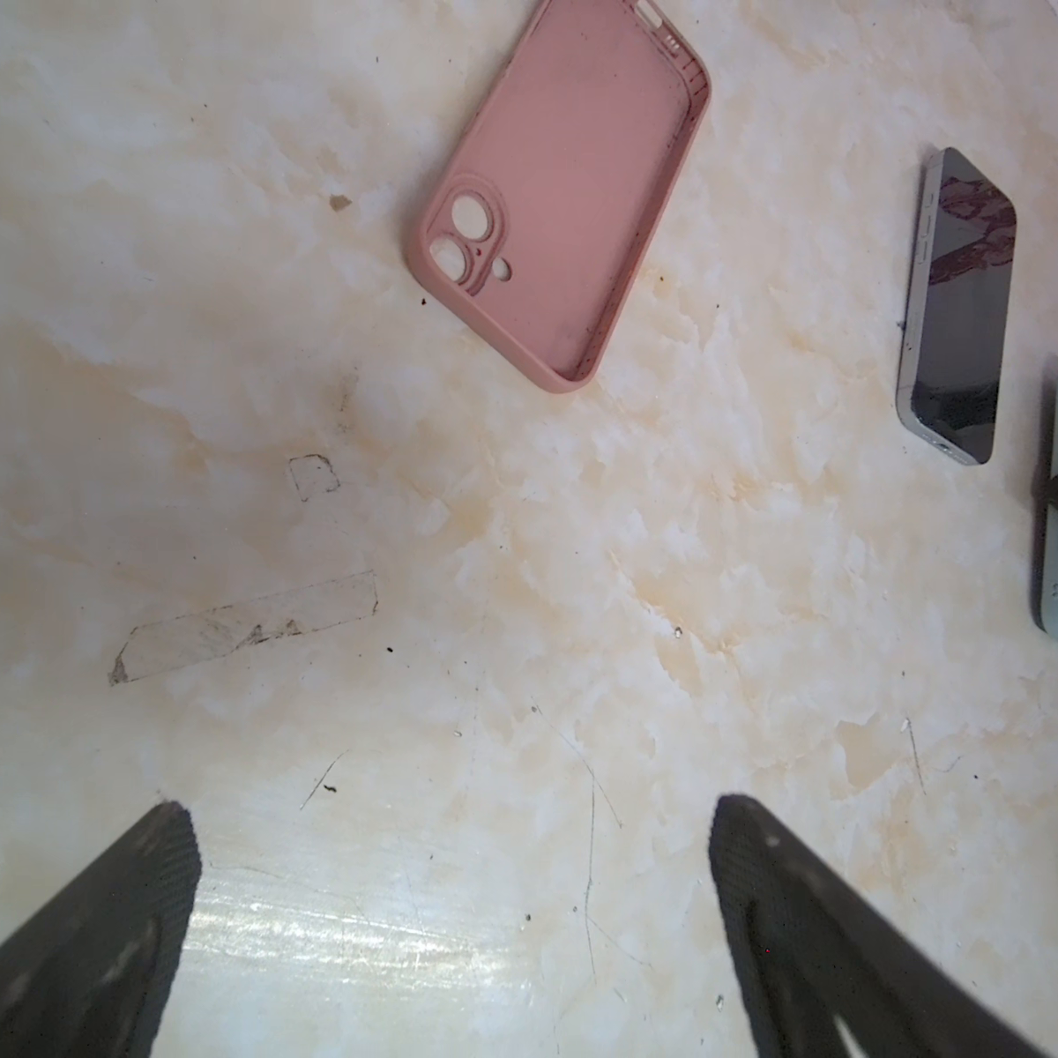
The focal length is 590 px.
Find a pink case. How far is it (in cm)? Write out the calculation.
Pixel: (572, 152)
Endpoints: (471, 122), (654, 227)
Size in the image = sqrt((654 - 471)^2 + (227 - 122)^2) = 211 px
Physical size ≈ 7.6 cm
Depth = focal length * physical size / size in the image = 590 * 7.6 / 211 = 21.3 cm
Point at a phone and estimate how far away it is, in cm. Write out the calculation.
Pixel: (965, 229)
Endpoints: (941, 451), (974, 166)
Size in the image = sqrt((974 - 941)^2 + (451 - 166)^2) = 287 px
Physical size ≈ 15.1 cm
Depth = focal length * physical size / size in the image = 590 * 15.1 / 287 = 31.0 cm
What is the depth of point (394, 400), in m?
0.179
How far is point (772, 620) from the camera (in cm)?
23.9
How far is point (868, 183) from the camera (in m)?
0.291
